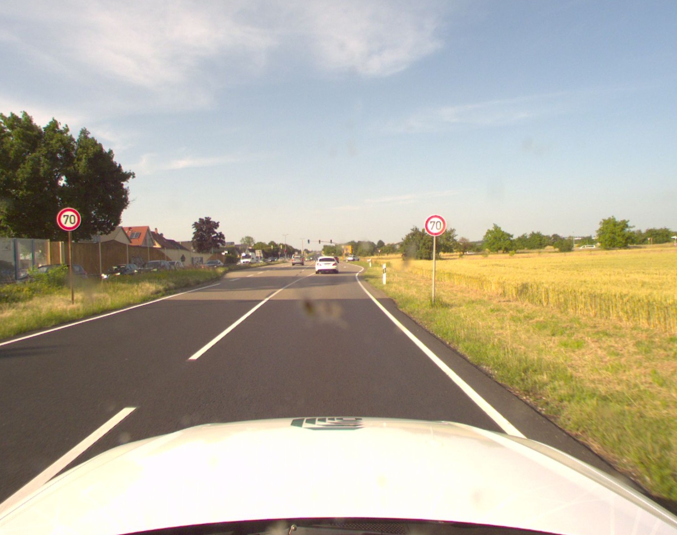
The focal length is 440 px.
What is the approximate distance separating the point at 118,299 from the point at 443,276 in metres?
17.5

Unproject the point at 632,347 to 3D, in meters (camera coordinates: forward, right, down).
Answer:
(6.58, 4.26, 1.14)

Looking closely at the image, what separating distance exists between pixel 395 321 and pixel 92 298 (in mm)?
9677

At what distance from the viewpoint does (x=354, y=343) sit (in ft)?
24.8

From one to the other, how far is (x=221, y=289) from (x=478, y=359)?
15.3 m

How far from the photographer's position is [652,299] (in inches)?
359

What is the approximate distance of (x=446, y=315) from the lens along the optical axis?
10353mm

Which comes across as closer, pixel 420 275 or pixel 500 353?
pixel 500 353

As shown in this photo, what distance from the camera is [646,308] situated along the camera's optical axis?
9332 mm

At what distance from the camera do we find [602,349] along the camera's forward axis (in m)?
6.65

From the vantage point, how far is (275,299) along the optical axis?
15230mm

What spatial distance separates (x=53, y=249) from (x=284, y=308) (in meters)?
31.2

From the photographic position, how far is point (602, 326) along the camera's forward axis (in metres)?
9.23

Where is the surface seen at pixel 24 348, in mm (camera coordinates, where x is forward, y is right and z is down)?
(7247, -5348, 1358)

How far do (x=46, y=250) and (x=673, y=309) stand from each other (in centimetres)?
4006

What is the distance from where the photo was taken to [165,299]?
50.3ft

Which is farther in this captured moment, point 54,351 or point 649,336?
point 649,336

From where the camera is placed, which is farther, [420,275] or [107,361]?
[420,275]

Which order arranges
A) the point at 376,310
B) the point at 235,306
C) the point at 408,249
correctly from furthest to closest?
the point at 408,249, the point at 235,306, the point at 376,310

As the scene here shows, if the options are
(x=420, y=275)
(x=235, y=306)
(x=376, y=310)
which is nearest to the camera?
(x=376, y=310)

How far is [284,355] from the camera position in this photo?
22.1 feet

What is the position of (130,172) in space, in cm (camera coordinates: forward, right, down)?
(4598, -2262, -1011)

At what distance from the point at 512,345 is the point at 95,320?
922 cm
